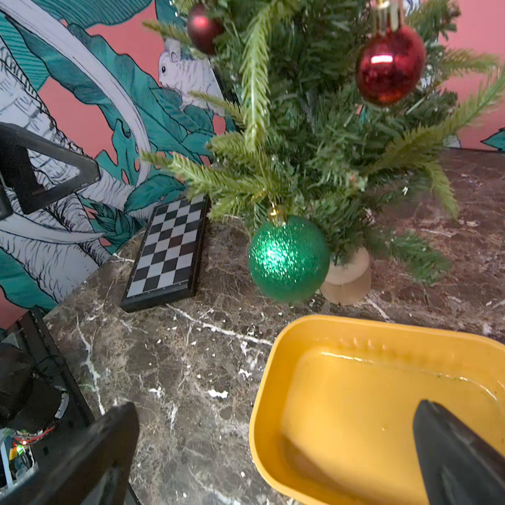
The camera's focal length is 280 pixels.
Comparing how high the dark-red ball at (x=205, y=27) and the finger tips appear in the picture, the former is higher.
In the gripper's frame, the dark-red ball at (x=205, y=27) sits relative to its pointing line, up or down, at 12.9 centimeters up.
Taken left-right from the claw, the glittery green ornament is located 1.0 centimeters right.
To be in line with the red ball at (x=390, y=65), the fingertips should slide 4.8 centimeters right.
